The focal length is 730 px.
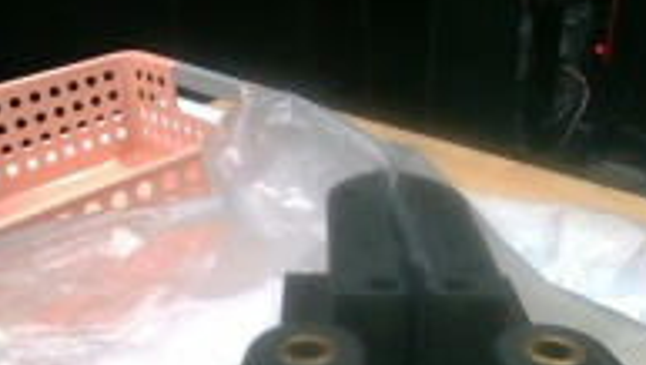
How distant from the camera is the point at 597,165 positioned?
1.93 metres

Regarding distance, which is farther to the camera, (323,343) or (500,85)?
(500,85)

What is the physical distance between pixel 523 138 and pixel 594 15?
385mm

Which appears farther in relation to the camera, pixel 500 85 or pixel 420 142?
pixel 500 85

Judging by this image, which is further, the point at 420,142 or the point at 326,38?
the point at 326,38

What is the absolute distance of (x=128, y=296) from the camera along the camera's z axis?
1.250ft

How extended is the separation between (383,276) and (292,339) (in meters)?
0.01

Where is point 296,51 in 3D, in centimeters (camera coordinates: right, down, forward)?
(-5.6, -27.3, 154.6)

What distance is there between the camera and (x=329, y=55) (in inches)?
62.96

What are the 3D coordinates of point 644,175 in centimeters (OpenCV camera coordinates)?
(82.5, -1.6, 185.9)

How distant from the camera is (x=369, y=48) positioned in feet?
5.53

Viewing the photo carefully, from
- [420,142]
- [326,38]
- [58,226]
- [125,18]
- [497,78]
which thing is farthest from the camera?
[497,78]

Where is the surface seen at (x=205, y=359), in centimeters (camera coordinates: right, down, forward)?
(-5.7, 8.7, 35.2)

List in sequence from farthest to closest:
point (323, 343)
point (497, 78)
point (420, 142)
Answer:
1. point (497, 78)
2. point (420, 142)
3. point (323, 343)

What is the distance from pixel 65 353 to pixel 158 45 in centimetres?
103.5

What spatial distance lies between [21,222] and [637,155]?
188.0cm

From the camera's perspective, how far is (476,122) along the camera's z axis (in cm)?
189.9

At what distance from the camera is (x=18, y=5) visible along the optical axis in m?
1.12

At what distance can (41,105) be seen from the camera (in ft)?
1.75

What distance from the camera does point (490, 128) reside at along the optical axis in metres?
1.89

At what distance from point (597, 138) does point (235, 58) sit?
3.572 feet

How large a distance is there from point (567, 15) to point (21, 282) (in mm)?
1845

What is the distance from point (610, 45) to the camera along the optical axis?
197.7cm
